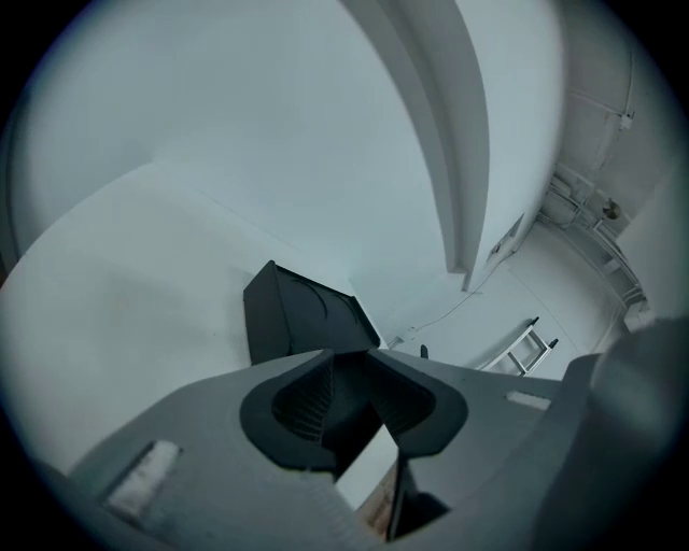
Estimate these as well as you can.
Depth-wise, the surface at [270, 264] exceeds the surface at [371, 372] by 0.105 meters.
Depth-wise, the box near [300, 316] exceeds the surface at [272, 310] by 0.029 meters.
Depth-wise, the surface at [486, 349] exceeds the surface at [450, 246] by 0.419 meters.
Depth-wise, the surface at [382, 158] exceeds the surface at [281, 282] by 0.200 meters.
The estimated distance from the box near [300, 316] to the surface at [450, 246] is 1.181 meters.
